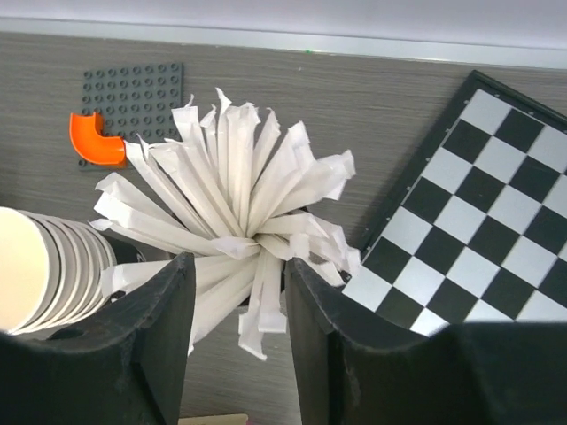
Prompt: In this picture, how far from the camera is the spot at pixel <297, 224>? Roughly is fine. Answer in a sentence.
Response: The distance between the lens and the spot at pixel <297, 224> is 203 millimetres.

Prompt: Depth of the spot at pixel <336, 328> from the viewer? Roughly is fine. Answer in a sentence.
Response: The photo places the spot at pixel <336, 328> at a depth of 78 millimetres.

Prompt: What is the depth value of the spot at pixel <137, 112>? Roughly is fine. Answer in a sentence.
Response: Looking through the camera, the spot at pixel <137, 112> is about 442 millimetres away.

Prompt: How much distance separates the camera from the spot at pixel <208, 91>? Roughly is fine. Answer in a sentence.
Response: From where the picture was taken, the spot at pixel <208, 91> is about 448 millimetres away.

